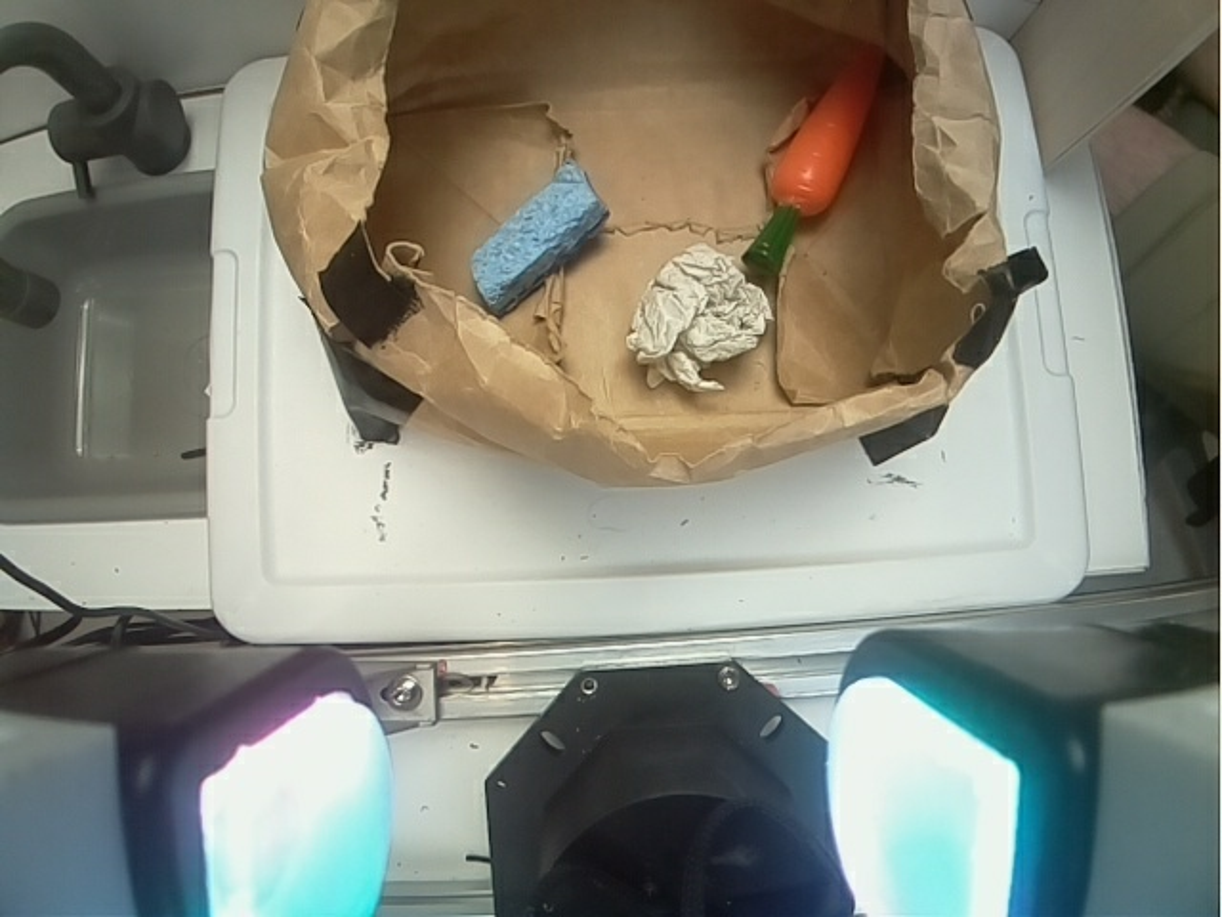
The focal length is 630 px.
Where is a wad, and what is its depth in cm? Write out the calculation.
Location: (699, 316)
Opposite edges: (649, 286), (734, 356)
Size in the image = sqrt((734 - 649)^2 + (356 - 286)^2) = 110 px
Actual size: about 4.7 cm
Depth = focal length * actual size / size in the image = 630 * 4.7 / 110 = 26.9 cm
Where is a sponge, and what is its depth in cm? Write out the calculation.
Location: (539, 235)
Opposite edges: (512, 216), (563, 265)
Size in the image = sqrt((563 - 512)^2 + (265 - 216)^2) = 71 px
Actual size: about 3.0 cm
Depth = focal length * actual size / size in the image = 630 * 3.0 / 71 = 26.6 cm
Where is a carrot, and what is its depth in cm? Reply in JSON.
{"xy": [821, 149], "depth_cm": 26.6}
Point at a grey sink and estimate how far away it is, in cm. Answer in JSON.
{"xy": [96, 363], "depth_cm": 32.1}
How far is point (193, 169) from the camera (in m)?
0.316
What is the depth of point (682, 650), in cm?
27.7
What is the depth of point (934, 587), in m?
0.279
